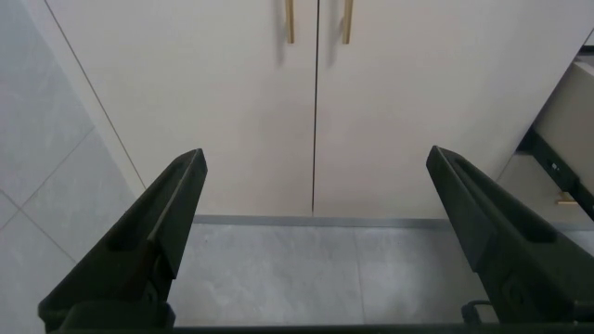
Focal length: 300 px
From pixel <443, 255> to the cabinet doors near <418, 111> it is 49.5 centimetres.
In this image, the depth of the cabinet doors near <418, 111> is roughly 55.0 centimetres.
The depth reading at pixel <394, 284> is 79.2 centimetres.
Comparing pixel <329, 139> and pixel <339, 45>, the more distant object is pixel <329, 139>.
